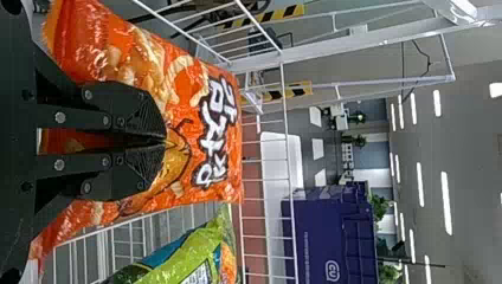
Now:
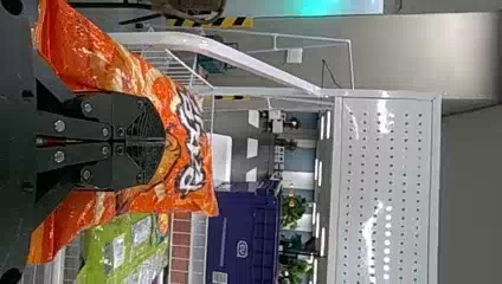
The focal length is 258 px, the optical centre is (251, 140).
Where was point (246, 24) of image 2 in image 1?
[298, 12]
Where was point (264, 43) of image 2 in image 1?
[322, 26]
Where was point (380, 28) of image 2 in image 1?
out of view
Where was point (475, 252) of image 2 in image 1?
out of view
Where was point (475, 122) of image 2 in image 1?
out of view
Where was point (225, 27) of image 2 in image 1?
[276, 19]
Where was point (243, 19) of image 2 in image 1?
[293, 8]
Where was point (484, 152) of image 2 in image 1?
out of view
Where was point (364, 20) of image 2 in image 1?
out of view
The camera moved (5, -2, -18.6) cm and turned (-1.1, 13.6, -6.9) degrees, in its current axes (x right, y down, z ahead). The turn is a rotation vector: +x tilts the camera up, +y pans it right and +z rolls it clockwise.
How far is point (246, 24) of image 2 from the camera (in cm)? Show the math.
In image 1: (298, 12)
Lens distortion: small
With the camera's turn undone = (298, 12) rotated by (1.1, -13.6, 6.9) degrees = (252, 11)
Parallax in y = 11 - 24 = -13 px
Pixels from centre = 11 - 140 = -129 px
Depth = (focal length * move down - pixels from centre * move ahead) / parallax = (258 * (-2) - (-129) * (-18.6)) / (-13) = (-516 - 2399.4) / (-13) = -2915.4 / (-13) = 224.3 cm
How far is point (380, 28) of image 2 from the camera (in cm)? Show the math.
In image 1: out of view, so can't triangulate
Depth by eye ~ 204.8 cm
